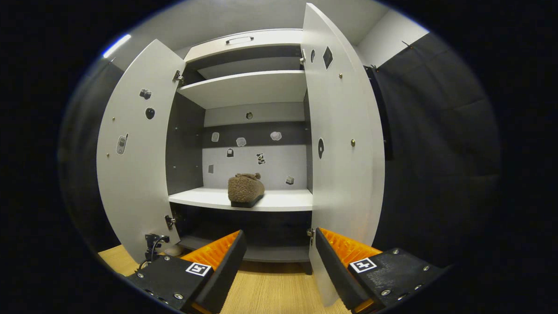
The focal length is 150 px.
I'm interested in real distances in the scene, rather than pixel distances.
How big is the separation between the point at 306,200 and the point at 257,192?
14.9 cm

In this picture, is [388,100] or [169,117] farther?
[388,100]

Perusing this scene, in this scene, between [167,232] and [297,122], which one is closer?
[167,232]

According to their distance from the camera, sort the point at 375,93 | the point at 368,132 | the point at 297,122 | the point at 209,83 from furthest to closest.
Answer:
the point at 375,93, the point at 297,122, the point at 209,83, the point at 368,132

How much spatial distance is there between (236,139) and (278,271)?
0.649 meters

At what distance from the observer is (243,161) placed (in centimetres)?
66.2

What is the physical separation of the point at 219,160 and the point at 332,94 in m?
0.603

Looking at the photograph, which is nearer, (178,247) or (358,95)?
(358,95)

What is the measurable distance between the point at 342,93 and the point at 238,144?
0.567 m

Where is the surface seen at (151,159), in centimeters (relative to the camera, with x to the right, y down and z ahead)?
(-38.2, 0.3, 32.3)

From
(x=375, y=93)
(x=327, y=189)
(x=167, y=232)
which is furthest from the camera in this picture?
(x=375, y=93)

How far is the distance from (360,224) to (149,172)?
1.660ft

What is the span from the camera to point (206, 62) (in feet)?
1.549

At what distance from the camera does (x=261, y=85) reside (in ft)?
1.641

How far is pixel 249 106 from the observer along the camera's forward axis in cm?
67.0

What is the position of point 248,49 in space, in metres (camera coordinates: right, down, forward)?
(-0.118, -0.485, 0.436)

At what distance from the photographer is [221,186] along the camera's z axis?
0.660m

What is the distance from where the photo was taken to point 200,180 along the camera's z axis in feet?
2.097

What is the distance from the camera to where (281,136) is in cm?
65.7

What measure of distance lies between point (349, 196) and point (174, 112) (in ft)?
1.960

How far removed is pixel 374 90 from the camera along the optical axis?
0.839m

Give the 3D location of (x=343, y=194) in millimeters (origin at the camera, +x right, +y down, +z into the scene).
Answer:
(85, 55, 179)

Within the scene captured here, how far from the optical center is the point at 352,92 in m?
0.144
